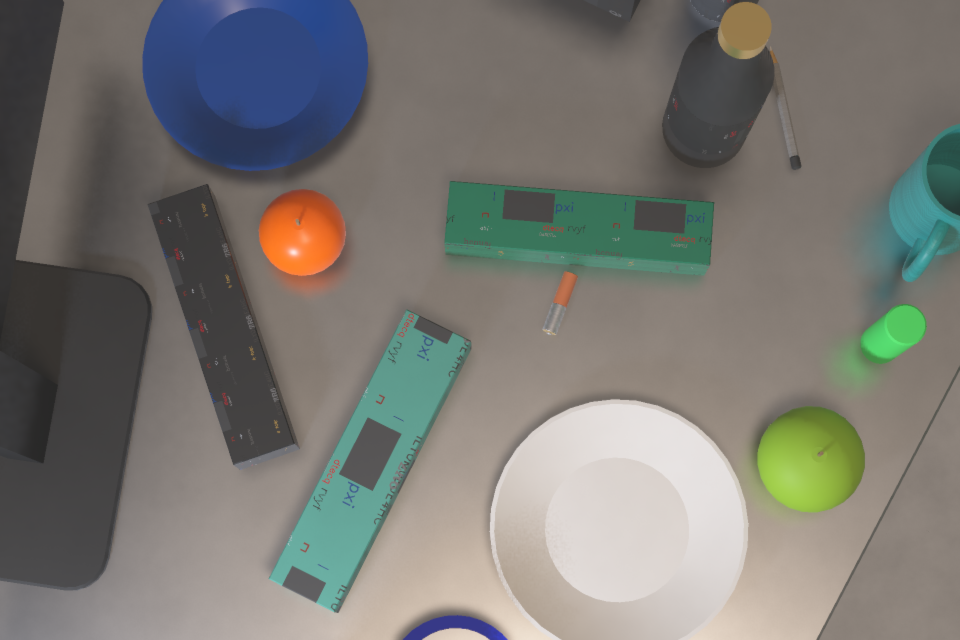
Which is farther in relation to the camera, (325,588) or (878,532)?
(878,532)

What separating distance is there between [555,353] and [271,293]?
20.3cm

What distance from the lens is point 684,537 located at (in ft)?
4.397

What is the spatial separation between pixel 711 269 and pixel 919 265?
0.151 m

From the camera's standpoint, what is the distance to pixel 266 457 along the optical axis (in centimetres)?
133.6

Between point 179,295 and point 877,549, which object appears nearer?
point 179,295

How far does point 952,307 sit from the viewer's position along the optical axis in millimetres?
1369

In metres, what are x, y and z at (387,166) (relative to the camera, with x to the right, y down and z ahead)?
(-0.065, -0.108, 1.387)

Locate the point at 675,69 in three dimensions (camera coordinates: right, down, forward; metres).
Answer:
(0.139, -0.178, 1.398)

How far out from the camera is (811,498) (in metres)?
1.294

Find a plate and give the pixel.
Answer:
(619,525)

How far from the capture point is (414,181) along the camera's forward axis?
1.385 meters

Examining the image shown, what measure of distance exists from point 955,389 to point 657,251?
3.100ft

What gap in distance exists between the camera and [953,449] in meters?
2.168

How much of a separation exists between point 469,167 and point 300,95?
130 mm

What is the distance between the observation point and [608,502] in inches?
52.93

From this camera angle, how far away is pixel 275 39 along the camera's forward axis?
4.589 ft

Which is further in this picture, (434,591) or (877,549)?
(877,549)
